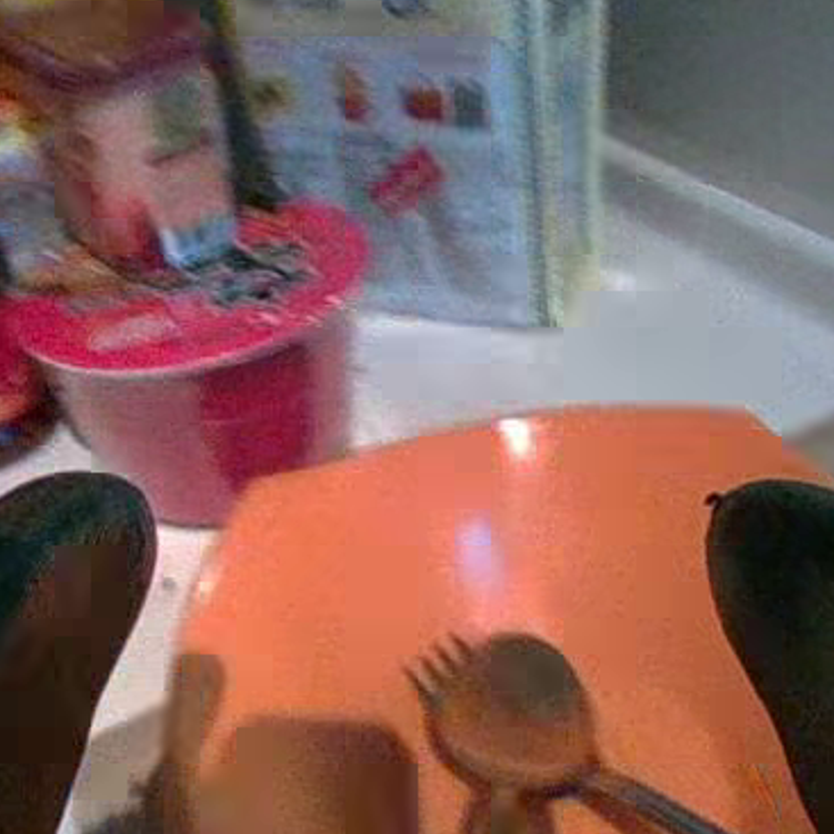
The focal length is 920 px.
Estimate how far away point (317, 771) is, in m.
0.233
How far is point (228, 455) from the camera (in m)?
0.333
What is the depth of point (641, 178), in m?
0.490
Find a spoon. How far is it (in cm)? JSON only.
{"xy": [514, 721], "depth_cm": 25.5}
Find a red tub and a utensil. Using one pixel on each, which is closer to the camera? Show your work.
Red tub: pixel (201, 389), depth ≈ 31.0 cm
Utensil: pixel (444, 680), depth ≈ 27.2 cm
Depths: 27.2 < 31.0
Closer: utensil
